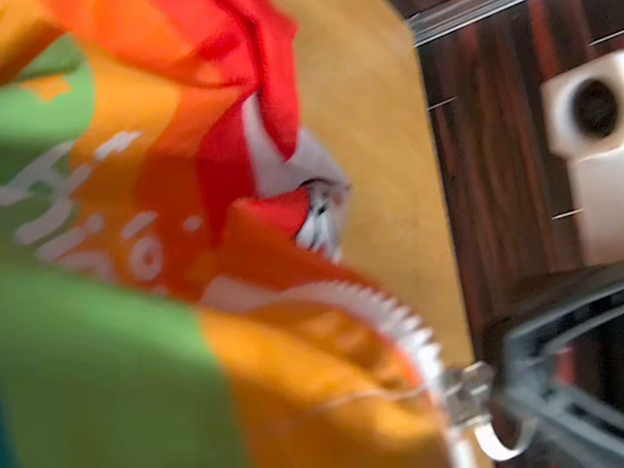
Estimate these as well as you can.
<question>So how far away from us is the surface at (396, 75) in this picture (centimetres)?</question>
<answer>70.5</answer>
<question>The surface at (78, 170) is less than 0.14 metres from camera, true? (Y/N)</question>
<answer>N</answer>
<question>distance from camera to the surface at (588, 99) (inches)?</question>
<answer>6.8</answer>
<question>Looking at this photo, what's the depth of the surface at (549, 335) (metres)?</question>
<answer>0.128</answer>
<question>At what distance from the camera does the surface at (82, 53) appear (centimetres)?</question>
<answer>22.4</answer>
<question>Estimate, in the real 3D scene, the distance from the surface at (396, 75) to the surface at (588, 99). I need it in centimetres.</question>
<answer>55.7</answer>
